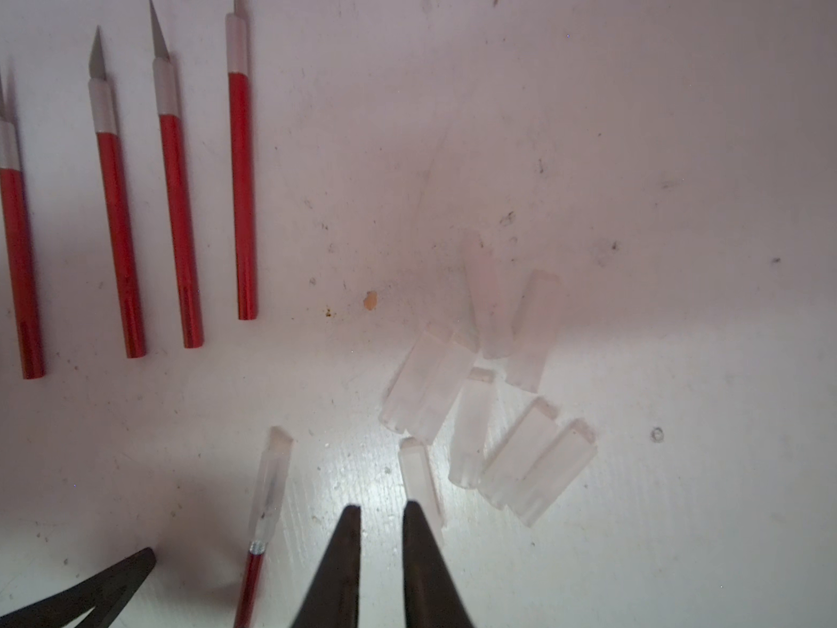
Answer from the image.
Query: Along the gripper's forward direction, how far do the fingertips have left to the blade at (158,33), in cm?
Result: About 12.8 cm.
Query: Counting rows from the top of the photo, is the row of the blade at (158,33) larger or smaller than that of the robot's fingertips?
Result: The row number is smaller for the blade at (158,33).
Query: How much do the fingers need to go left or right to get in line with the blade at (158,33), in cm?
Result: Close to 10.0 cm left.
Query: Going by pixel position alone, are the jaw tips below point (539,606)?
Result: No.
